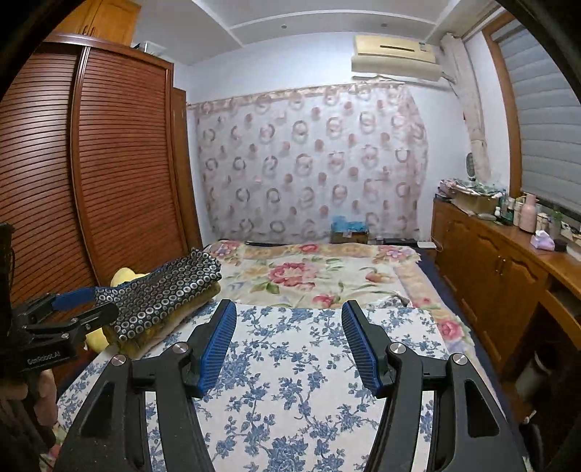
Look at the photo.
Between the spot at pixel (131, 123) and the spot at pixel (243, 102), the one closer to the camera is the spot at pixel (131, 123).
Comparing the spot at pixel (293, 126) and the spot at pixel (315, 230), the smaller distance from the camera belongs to the spot at pixel (293, 126).
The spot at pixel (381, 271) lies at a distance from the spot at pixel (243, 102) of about 6.4 ft.
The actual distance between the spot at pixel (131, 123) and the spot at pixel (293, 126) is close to 4.8 ft.
